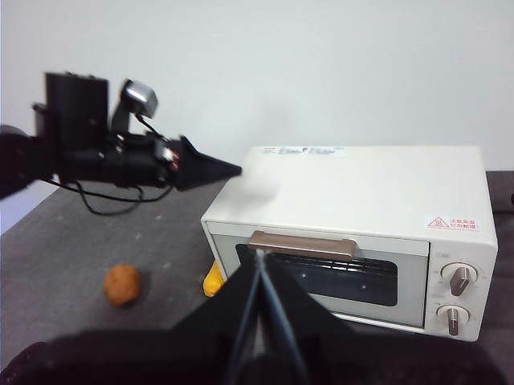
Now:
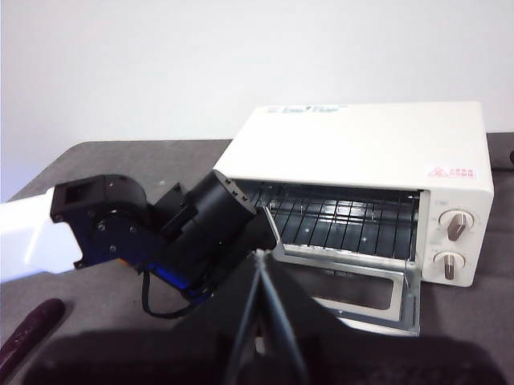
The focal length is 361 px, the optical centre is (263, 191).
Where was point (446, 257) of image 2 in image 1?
[449, 310]
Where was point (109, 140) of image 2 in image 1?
hidden
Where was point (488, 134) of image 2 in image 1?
[488, 173]
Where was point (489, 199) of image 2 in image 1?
[493, 253]
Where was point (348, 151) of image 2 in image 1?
[344, 196]
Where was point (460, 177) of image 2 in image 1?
[462, 229]
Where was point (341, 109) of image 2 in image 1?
[338, 151]
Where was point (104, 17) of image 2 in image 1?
[104, 56]
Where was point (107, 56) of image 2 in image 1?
hidden
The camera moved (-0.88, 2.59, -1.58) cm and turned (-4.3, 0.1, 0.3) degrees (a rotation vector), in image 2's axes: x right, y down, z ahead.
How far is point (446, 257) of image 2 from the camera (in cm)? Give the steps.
In image 1: (449, 310)
Lens distortion: small
Without the rotation = (449, 310) rotated by (4.3, -0.1, -0.3) degrees = (445, 280)
Shift in y = 280 - 257 = 23 px
Pixels from centre = 280 - 191 = 89 px
Depth = (focal length * move down - pixels from centre * move ahead) / shift = (361 * 2.59 - 89 * (-1.58)) / 23 = (934.99 - (-140.62)) / 23 = 1075.61 / 23 = 46.8 cm
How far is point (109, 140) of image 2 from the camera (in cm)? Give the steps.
In image 1: hidden, so can't triangulate
Estimated depth: about 113.0 cm
